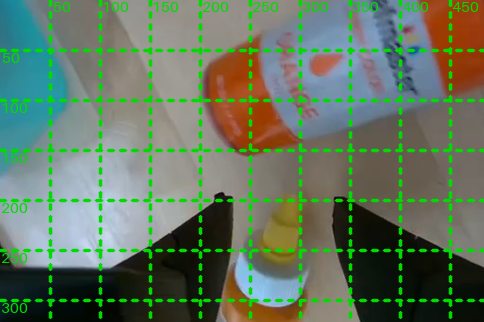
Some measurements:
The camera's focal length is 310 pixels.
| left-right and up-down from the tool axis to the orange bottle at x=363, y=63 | 0.6 in to the right / 2.0 in up |
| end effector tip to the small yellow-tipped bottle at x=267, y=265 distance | 0.8 in |
